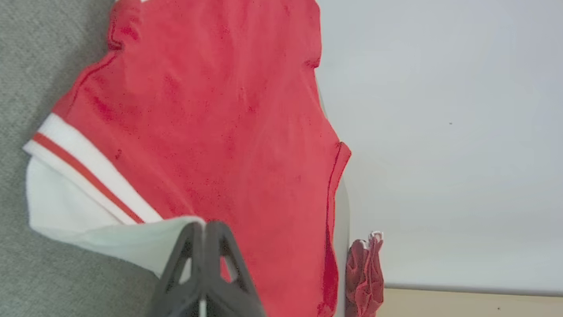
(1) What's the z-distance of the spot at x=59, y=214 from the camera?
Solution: 15.0 centimetres.
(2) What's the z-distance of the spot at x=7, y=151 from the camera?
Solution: 14.1 centimetres.
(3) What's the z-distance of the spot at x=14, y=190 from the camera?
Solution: 14.1 centimetres.
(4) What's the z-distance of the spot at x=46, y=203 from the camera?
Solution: 15.1 centimetres.
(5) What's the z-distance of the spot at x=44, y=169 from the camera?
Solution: 15.1 centimetres.
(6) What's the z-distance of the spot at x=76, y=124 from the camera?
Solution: 15.3 centimetres.
